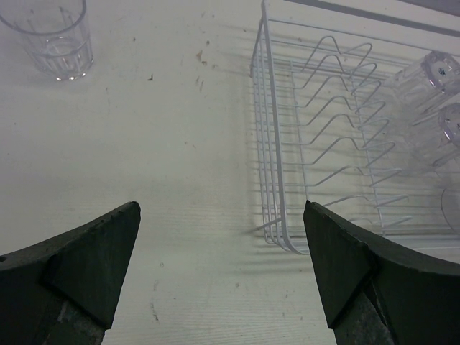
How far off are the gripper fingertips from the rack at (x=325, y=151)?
About 31 centimetres.
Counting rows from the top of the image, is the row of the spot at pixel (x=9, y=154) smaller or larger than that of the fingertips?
Smaller.
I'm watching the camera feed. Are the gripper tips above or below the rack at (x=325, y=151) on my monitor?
Below.
